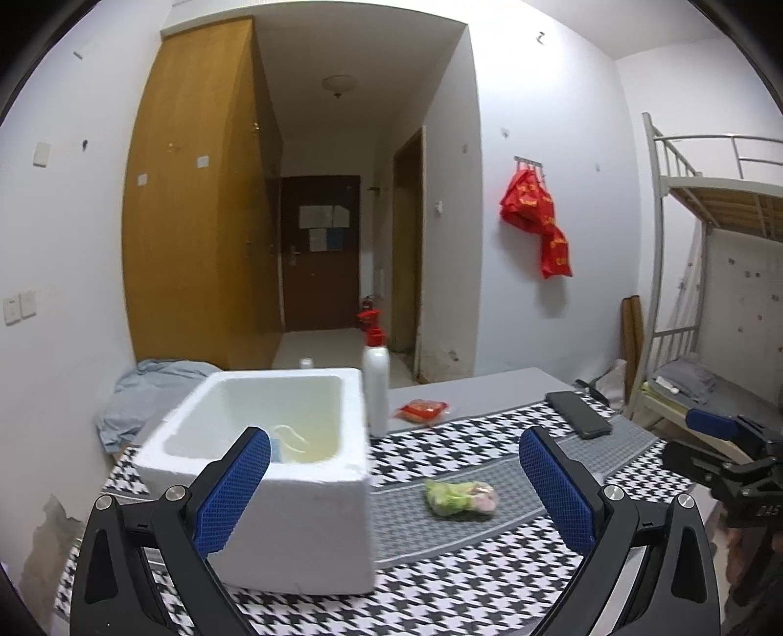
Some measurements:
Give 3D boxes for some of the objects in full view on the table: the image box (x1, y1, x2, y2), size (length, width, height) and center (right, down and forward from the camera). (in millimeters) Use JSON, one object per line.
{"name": "green snack package", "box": [425, 480, 497, 517], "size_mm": [86, 34, 34], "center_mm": [80, 211, 297]}

